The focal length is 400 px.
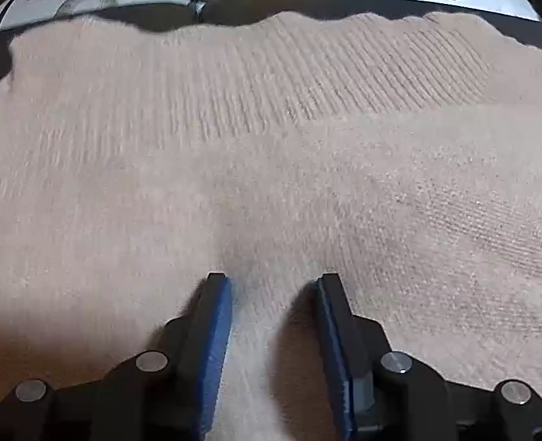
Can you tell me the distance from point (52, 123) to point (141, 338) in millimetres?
111

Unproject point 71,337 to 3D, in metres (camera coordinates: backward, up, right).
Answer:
(-0.110, -0.037, -0.061)

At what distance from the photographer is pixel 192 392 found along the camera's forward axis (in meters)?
0.075

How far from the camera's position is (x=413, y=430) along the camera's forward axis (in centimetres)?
6.1

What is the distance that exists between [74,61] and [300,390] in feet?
0.603

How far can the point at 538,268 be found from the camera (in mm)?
128

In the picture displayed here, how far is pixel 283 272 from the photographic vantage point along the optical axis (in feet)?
0.407

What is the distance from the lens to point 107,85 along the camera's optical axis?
0.171 meters

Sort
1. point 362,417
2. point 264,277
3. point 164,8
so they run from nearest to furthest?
point 362,417 → point 264,277 → point 164,8

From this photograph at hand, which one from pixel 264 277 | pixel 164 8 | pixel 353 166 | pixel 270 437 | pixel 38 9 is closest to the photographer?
pixel 270 437

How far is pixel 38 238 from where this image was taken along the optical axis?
5.10 inches

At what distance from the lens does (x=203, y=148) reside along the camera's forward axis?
0.153 m

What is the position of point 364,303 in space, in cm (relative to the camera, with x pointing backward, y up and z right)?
(-11.9, -2.5, 2.8)

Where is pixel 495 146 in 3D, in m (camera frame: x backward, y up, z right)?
(-0.164, 0.032, 0.104)

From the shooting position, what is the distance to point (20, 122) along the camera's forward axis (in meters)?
0.162

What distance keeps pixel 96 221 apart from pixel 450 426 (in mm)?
124

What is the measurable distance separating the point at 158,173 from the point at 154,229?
0.97 inches

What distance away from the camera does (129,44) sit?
189 millimetres

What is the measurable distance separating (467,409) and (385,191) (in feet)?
0.288

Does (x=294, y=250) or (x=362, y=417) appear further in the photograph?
(x=294, y=250)

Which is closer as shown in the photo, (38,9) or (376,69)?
(376,69)

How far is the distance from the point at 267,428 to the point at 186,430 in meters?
0.037

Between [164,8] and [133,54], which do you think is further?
[164,8]
